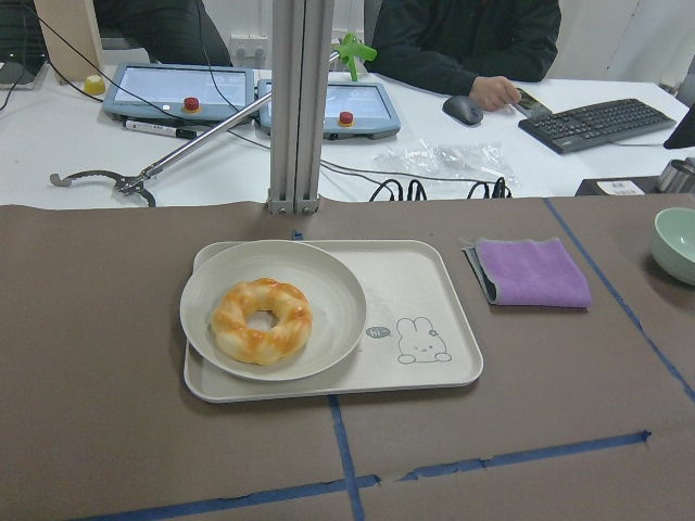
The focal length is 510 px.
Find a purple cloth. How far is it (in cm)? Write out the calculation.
Position in the image: (519, 271)
Edge pixels: (476, 272), (581, 272)
Size in the image = 581 - 476 = 105 px
Real size ≈ 13.4 cm
Distance from the camera = focal length · real size / size in the image = 510 · 13.4 / 105 = 65.1 cm
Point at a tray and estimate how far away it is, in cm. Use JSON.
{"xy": [418, 342], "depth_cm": 56.4}
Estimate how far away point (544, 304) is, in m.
0.62
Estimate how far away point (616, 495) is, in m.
0.46
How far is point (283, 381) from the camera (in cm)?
48.3
